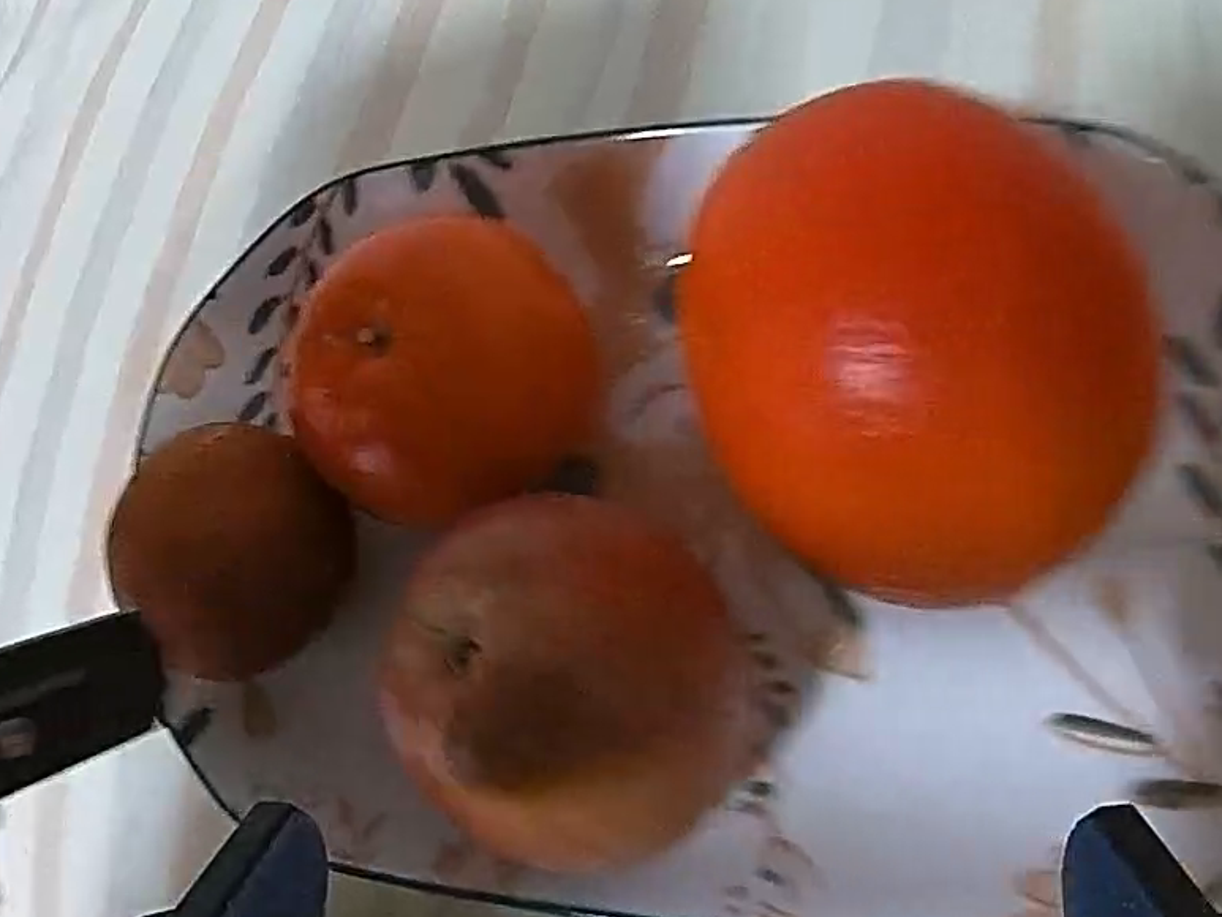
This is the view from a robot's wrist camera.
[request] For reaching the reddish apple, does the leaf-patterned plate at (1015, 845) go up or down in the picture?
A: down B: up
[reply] B: up
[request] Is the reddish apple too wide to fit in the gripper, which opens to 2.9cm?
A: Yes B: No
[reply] A: Yes
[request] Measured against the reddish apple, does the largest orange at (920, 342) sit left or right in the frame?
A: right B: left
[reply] A: right
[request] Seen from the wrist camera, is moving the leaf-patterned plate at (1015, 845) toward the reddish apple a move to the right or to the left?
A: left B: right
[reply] A: left
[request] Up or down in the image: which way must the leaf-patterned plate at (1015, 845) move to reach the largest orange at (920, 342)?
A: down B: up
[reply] B: up
